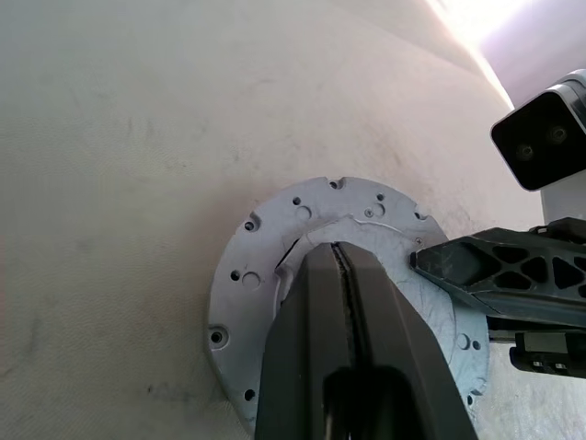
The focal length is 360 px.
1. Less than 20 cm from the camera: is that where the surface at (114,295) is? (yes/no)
yes
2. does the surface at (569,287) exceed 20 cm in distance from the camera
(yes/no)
no
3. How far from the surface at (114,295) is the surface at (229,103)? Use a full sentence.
The direct distance between the surface at (229,103) and the surface at (114,295) works out to 9.6 cm.
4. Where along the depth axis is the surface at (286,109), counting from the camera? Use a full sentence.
Relative to the camera, the surface at (286,109) sits at a depth of 18.5 cm.
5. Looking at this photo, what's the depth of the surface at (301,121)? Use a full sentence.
The surface at (301,121) has a depth from the camera of 18.9 cm.
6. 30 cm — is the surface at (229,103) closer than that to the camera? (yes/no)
yes
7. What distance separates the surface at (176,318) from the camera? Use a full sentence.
Seen from the camera, the surface at (176,318) lies at a depth of 11.5 cm.
